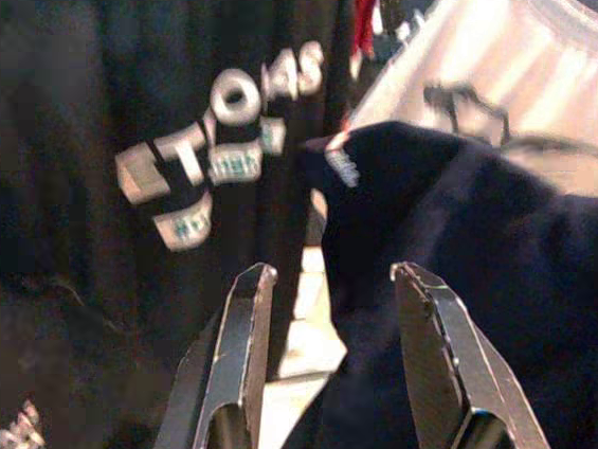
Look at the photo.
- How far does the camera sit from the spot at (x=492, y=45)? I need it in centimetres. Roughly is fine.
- 40 cm
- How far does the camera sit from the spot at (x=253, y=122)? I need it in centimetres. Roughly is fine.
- 35 cm
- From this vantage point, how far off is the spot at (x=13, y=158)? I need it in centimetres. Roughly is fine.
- 19 cm
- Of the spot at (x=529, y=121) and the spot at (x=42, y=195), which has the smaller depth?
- the spot at (x=42, y=195)
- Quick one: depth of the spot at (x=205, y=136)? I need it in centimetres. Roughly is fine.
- 30 cm
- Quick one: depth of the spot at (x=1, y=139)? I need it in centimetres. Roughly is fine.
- 19 cm
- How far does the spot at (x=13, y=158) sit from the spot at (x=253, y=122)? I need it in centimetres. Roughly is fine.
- 19 cm
